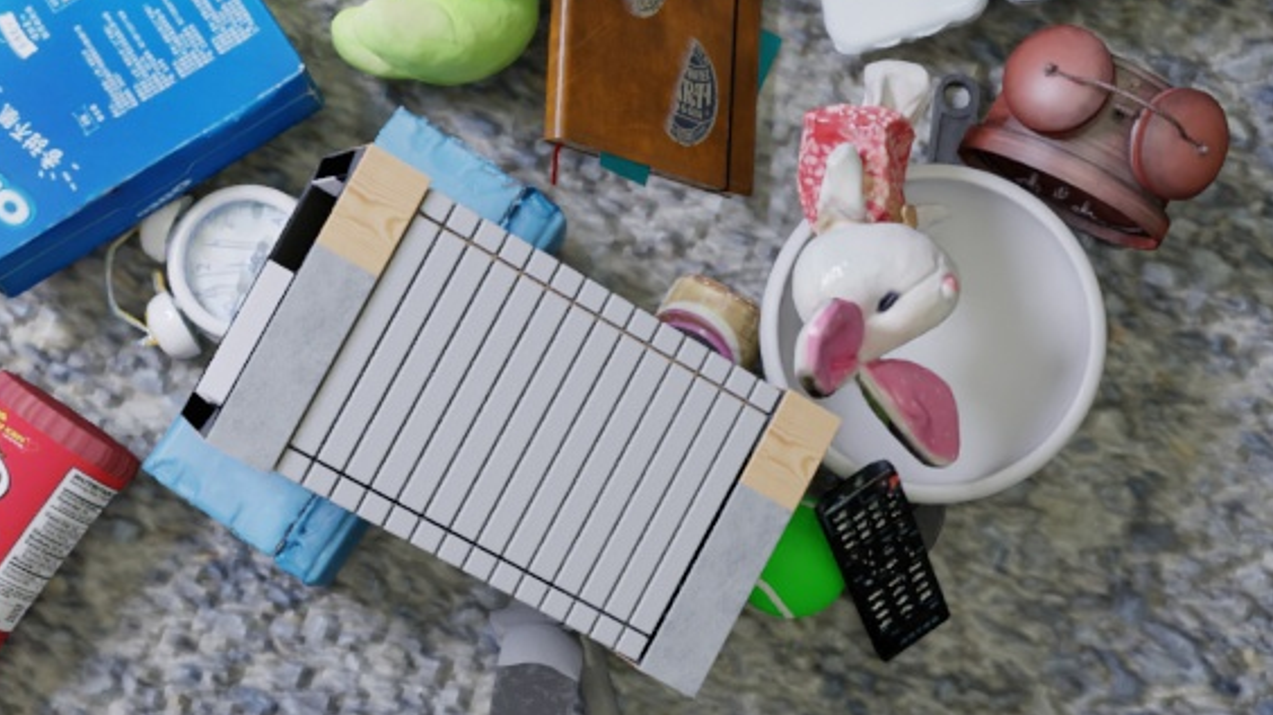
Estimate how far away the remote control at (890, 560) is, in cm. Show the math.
Opposite edges: (826, 475), (893, 659)
True size across the view ≈ 10.1 cm
Size in pixels = √((893 - 826)² + (659 - 475)²) = 196 px
Focal length ≈ 2070 px
Distance = focal length · true size / size in pixels = 2070 · 10.1 / 196 = 106.7 cm
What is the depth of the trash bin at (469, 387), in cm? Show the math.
Opposite edges: (256, 279), (774, 550)
True size across the view ≈ 27.2 cm
Size in pixels = √((774 - 256)² + (550 - 279)²) = 585 px
Distance = focal length · true size / size in pixels = 2070 · 27.2 / 585 = 96.2 cm
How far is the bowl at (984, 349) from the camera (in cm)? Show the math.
Opposite edges: (757, 334), (1107, 334)
True size across the view ≈ 18.3 cm
Size in pixels = 1107 - 757 = 350 px
Distance = focal length · true size / size in pixels = 2070 · 18.3 / 350 = 108.2 cm
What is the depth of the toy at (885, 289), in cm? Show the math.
Opposite edges: (915, 63), (915, 458)
True size across the view ≈ 19.3 cm
Size in pixels = 458 - 63 = 395 px
Distance = focal length · true size / size in pixels = 2070 · 19.3 / 395 = 101.1 cm
